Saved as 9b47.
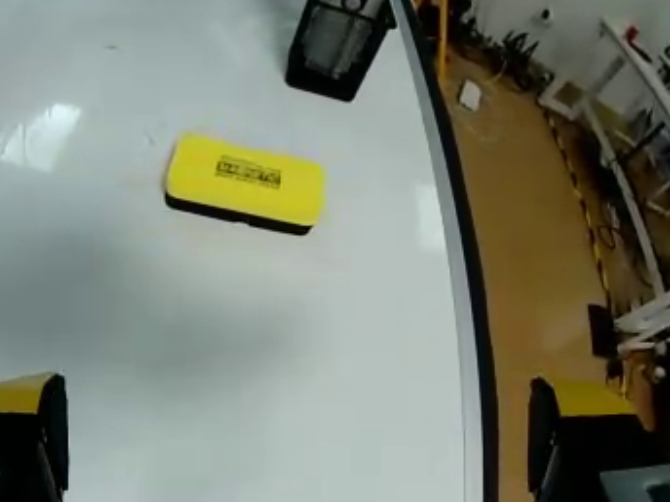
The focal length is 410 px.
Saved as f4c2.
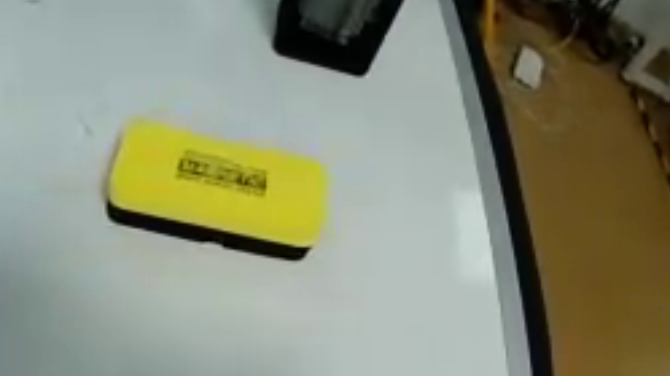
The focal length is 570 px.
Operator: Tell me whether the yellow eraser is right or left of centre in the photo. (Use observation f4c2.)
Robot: Left
